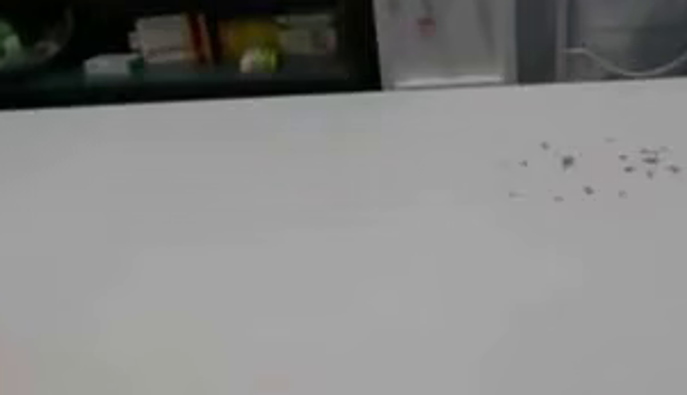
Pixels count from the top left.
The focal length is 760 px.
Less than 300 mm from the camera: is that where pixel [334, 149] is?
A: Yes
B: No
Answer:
B
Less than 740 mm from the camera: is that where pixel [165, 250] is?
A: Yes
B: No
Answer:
A
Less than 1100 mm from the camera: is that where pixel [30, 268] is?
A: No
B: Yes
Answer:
B
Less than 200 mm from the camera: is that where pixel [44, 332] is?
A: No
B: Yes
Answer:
A
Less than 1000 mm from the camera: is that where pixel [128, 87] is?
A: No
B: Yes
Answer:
A
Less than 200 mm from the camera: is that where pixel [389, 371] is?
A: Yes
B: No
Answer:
B
